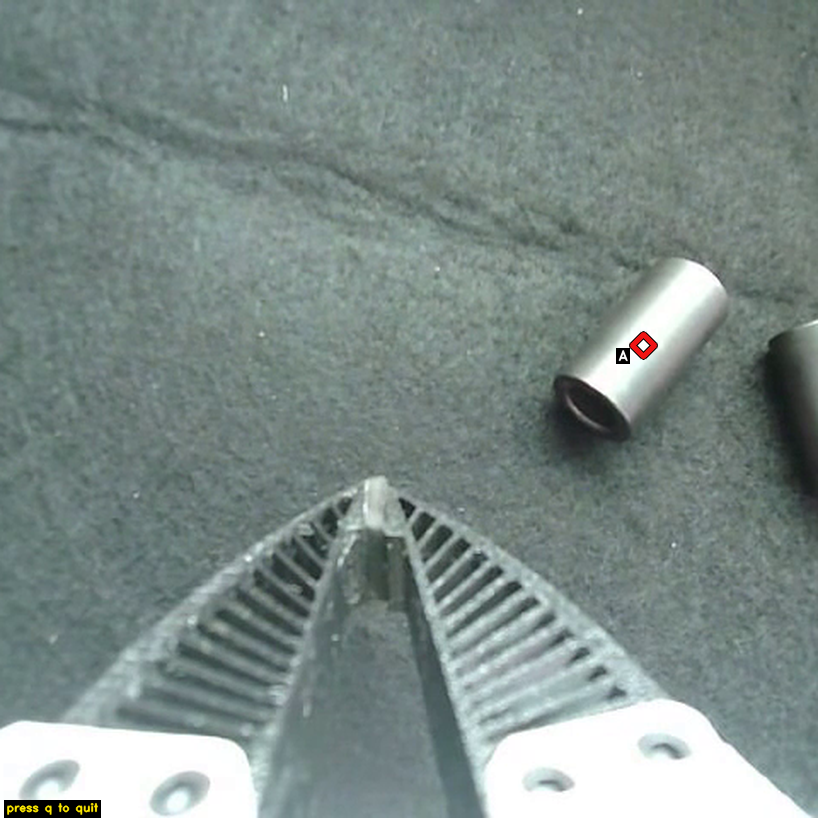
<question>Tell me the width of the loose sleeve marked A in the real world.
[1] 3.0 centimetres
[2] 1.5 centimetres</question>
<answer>[2]</answer>
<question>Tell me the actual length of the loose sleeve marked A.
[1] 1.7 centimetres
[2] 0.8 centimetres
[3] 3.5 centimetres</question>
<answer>[3]</answer>
